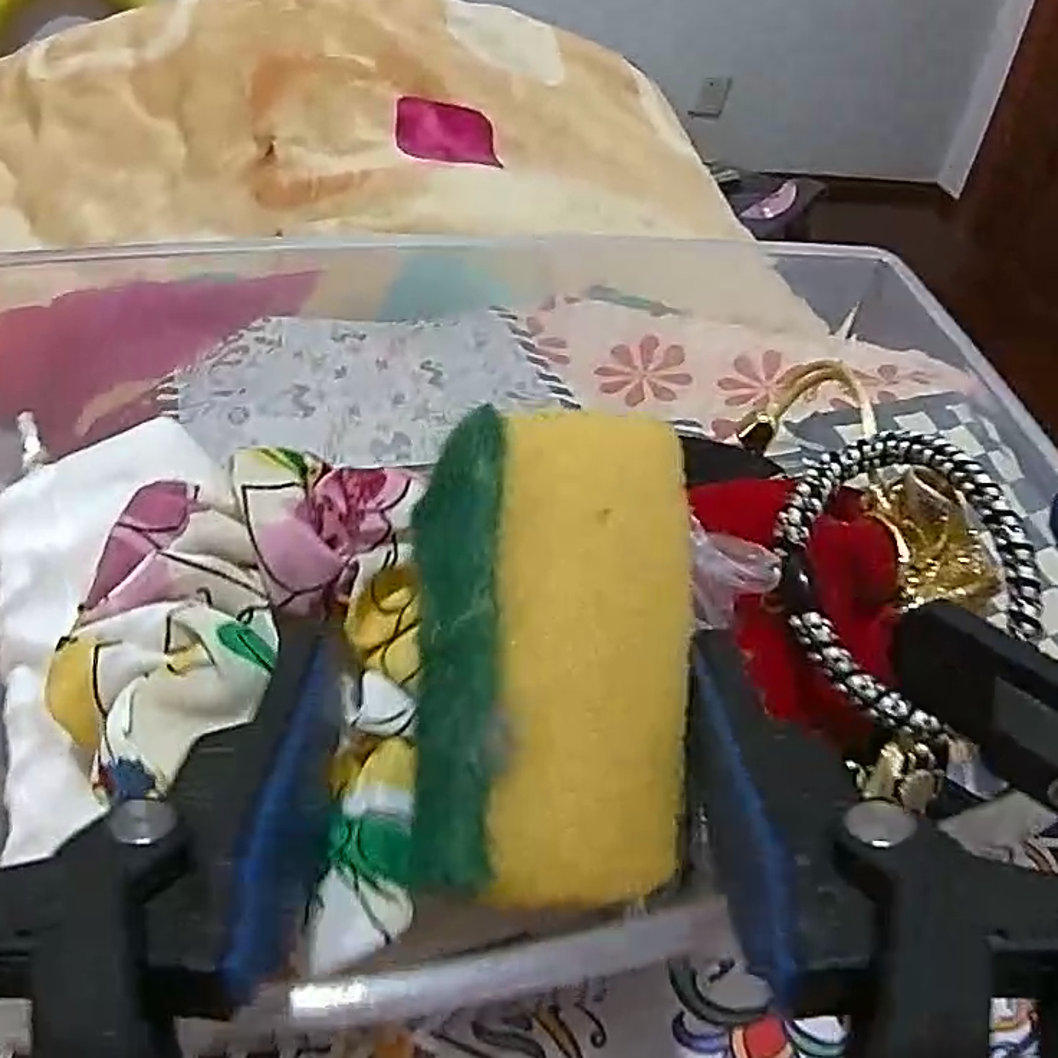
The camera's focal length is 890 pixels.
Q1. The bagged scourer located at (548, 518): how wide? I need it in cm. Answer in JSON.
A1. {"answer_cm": 3.3}

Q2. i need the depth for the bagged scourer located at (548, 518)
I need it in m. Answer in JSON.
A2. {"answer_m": 0.107}

